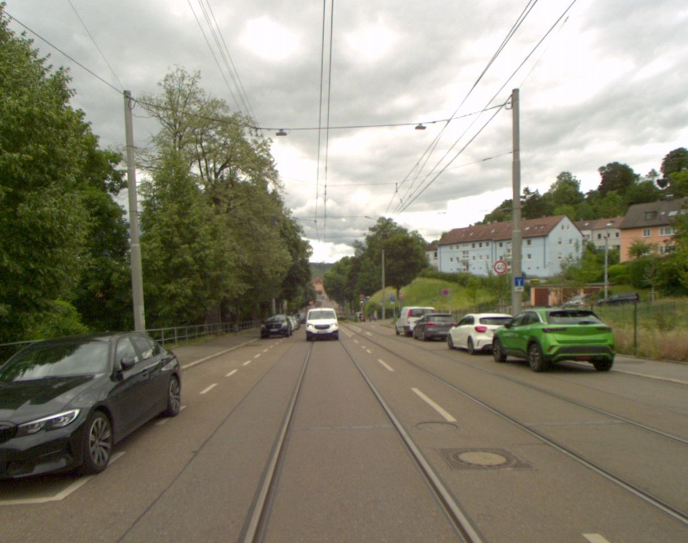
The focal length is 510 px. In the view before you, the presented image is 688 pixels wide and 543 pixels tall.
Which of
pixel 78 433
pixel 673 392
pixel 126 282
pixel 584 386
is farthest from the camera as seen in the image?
pixel 126 282

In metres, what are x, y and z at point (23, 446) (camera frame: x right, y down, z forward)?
(-2.95, 1.61, 4.47)

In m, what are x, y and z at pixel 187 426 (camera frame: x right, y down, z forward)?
(-2.44, 2.40, 7.68)

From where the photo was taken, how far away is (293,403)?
9.05 meters

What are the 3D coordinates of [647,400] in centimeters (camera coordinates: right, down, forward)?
(535, 231, 920)

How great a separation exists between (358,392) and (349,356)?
834 cm

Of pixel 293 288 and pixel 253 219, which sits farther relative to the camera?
pixel 293 288

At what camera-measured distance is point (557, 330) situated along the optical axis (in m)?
11.7

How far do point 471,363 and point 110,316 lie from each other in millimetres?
17884

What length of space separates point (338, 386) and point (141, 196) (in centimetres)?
1798

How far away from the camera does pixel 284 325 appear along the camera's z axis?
34.9 m

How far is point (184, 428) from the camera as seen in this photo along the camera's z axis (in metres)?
7.62

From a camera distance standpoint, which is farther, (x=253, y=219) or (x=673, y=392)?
(x=253, y=219)

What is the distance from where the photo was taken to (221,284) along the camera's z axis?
26.4 meters

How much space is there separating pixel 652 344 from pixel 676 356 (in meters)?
1.22

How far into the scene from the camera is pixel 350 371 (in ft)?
46.0

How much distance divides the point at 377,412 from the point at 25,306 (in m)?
7.44

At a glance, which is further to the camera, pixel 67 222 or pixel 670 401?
pixel 67 222

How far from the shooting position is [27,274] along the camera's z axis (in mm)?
10133

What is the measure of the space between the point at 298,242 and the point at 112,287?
38.9 metres

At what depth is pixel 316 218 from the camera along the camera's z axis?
2075cm

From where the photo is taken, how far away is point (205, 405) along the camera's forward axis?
9.49m

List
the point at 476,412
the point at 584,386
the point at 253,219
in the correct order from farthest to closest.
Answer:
the point at 253,219 > the point at 584,386 > the point at 476,412
